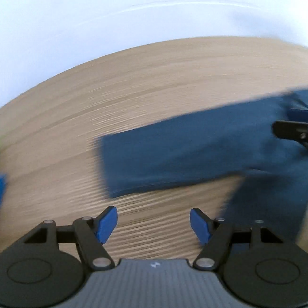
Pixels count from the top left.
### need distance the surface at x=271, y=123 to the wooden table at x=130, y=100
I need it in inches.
12.4 in or so.

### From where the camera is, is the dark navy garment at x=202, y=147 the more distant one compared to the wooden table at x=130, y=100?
No.

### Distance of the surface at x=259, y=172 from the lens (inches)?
Depth: 9.7 in.

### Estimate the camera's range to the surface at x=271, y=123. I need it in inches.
Maybe 11.8 in.

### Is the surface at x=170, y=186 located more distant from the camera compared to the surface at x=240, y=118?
No.

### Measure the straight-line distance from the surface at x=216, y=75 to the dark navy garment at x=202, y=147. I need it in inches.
My estimate is 10.2 in.

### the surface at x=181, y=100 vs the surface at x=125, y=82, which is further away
Looks like the surface at x=125, y=82.

